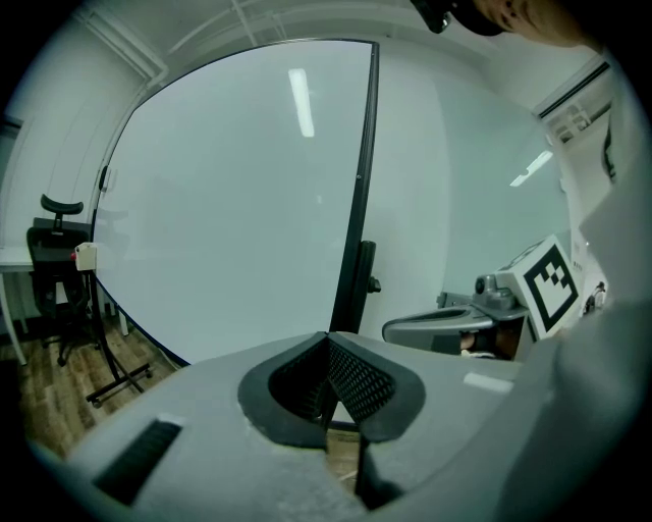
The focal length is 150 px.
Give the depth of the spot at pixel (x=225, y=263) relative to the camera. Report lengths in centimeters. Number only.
31.6
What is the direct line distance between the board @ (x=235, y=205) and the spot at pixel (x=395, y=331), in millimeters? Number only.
377
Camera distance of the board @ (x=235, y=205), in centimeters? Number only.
30.9
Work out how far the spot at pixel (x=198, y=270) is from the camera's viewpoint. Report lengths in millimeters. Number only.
318
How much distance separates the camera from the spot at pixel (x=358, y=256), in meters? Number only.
0.180
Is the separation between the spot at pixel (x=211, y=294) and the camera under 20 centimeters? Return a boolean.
false
